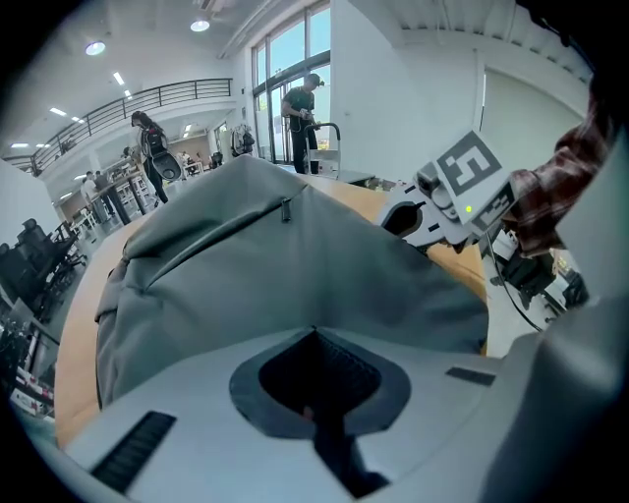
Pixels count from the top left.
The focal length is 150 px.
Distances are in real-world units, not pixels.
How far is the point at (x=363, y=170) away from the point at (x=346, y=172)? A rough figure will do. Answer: roughly 0.4 m
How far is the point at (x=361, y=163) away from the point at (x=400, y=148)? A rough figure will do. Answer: roughly 0.7 m
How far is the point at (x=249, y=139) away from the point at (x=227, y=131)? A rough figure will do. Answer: roughly 1.3 m
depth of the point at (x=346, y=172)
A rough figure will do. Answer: roughly 2.3 m
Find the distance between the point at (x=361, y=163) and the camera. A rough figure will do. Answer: roughly 2.3 m
